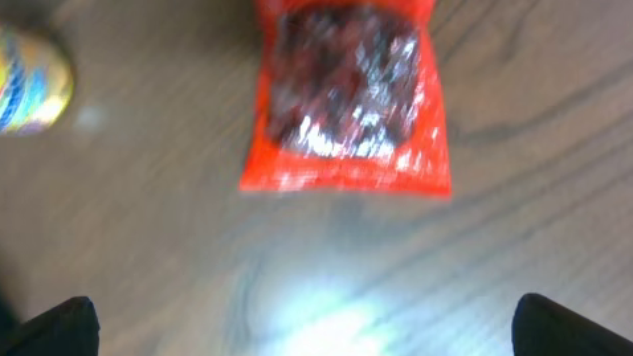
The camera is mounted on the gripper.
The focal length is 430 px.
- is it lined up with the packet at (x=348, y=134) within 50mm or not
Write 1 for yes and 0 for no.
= 1
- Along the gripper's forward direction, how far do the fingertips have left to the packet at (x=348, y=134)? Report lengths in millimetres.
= 134
